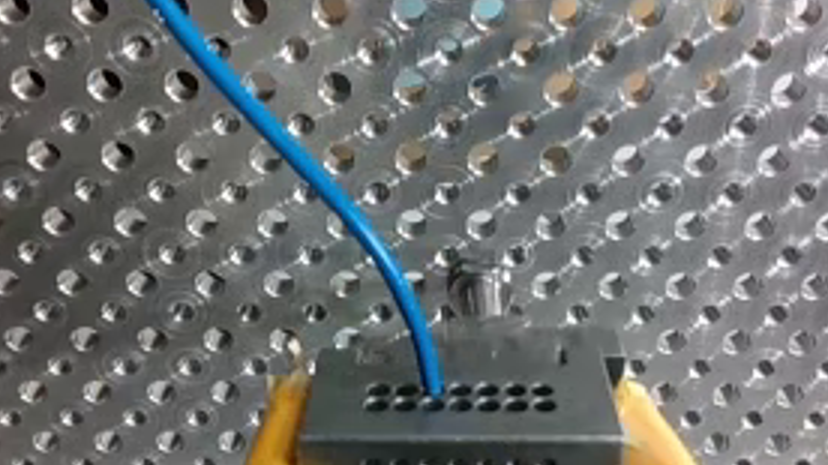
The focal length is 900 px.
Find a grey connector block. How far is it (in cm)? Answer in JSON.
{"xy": [463, 412], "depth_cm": 11.6}
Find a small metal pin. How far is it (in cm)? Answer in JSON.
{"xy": [478, 292], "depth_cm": 26.5}
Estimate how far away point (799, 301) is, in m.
0.274
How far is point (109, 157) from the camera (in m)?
0.251
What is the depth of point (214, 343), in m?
0.282
